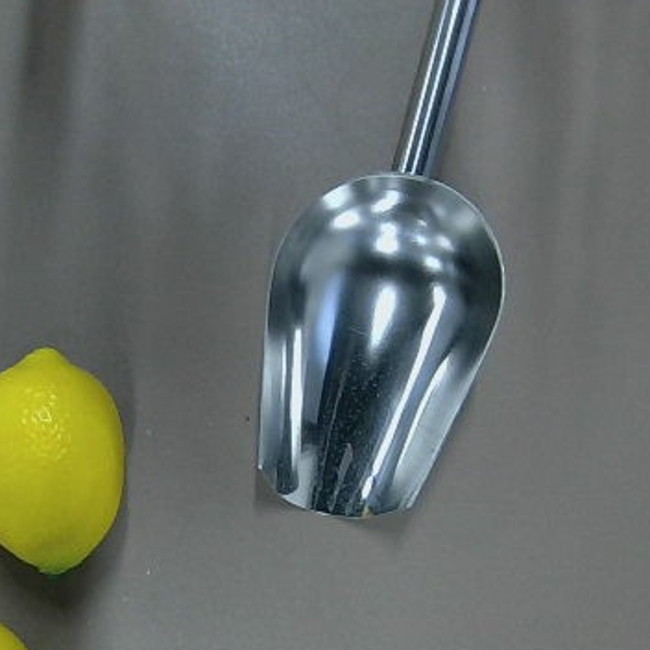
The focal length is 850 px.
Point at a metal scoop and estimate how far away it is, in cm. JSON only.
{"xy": [386, 279], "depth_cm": 36.1}
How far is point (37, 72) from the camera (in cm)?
40.3
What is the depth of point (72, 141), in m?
0.401
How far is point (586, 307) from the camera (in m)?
0.396
